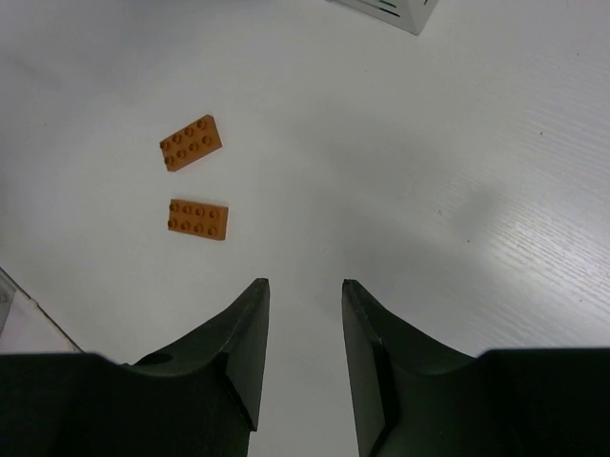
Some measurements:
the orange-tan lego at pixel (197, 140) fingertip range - 10.0 inches
